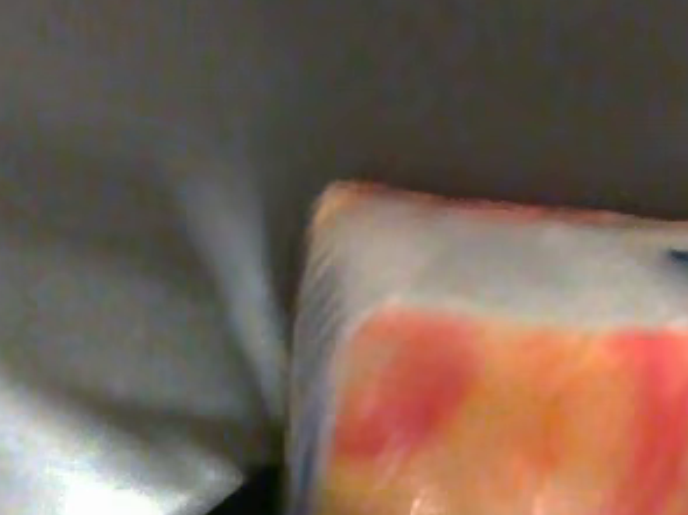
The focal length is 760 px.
how far is it point (x=612, y=182) to point (x=295, y=166)
Use cm.
Answer:
around 3.4 centimetres
Can you tell how far point (x=295, y=166) is from the camera (cm)?
Answer:
around 8.1 centimetres
What distance separates point (x=141, y=446) from the camera (cm)?
Answer:
around 10.0 centimetres
Would you say point (x=66, y=457) or point (x=332, y=215) is farther from the camera?
Answer:
point (x=66, y=457)
Distance of point (x=679, y=339) from the lens (cm)?
Answer:
around 6.1 centimetres
Camera distance of point (x=612, y=182) (cm)?
Answer:
around 7.9 centimetres
